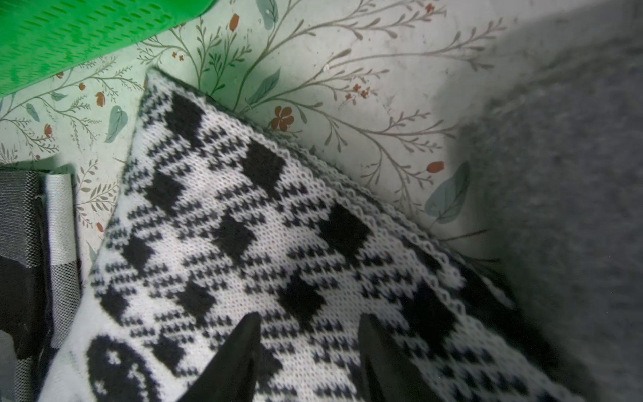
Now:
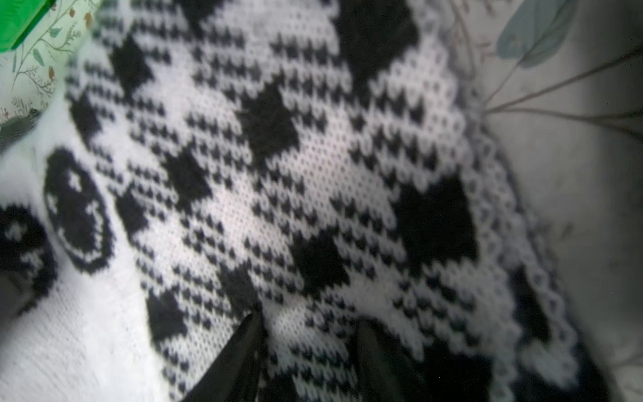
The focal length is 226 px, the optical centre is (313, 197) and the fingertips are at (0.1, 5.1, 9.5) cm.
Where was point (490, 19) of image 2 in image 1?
[421, 191]
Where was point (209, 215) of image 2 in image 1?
[218, 316]
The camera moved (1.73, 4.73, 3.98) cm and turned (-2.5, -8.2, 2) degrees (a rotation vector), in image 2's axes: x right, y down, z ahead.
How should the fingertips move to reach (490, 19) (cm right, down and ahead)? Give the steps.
Same point in image 1: (421, 191)
Lens distortion: small
Without the rotation = (421, 191) rotated by (2.5, 8.2, -2) degrees = (464, 175)
Parallax in y = 175 - 19 = 156 px
Pixels from centre = 175 - 197 = -22 px
Depth = (focal length · move down - pixels from centre · move ahead) / parallax = (226 · 4.73 - (-22) · 3.98) / 156 = (1068.98 - (-87.56)) / 156 = 1156.54 / 156 = 7.4 cm
Right of the camera ≈ 5.9 cm
Down from the camera ≈ -5.5 cm
Offset = (right, down, depth) - fingertips = (5.9, -5.5, 7.4) - (0.1, 5.1, 9.5) = (5.8, -10.6, -2.1) cm
Between the fingers? no
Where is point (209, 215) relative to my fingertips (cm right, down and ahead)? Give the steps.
Same point in image 1: (218, 316)
Lens distortion: small, but non-square pixels can throw off triangulation
Depth ≈ 9.3 cm
Right of the camera = (x - centre x) · depth / focal length = (209 - 313) · 9.3 / 226 = -4.3 cm
Down from the camera = (y - centre y) · depth / focal length = (215 - 197) · 9.3 / 226 = 0.7 cm
Offset = (right, down, depth) - fingertips = (-4.3, 0.7, 9.3) - (0.1, 5.1, 9.5) = (-4.4, -4.4, -0.2) cm
Between the fingers? no
